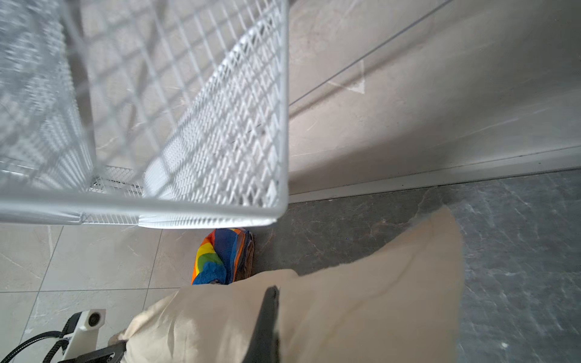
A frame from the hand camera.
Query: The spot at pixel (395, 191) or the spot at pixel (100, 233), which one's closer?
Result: The spot at pixel (395, 191) is closer.
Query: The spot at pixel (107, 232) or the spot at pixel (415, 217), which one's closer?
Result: The spot at pixel (415, 217) is closer.
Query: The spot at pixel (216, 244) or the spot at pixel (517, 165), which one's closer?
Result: The spot at pixel (517, 165) is closer.
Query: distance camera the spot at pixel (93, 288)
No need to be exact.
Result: Around 60 cm.
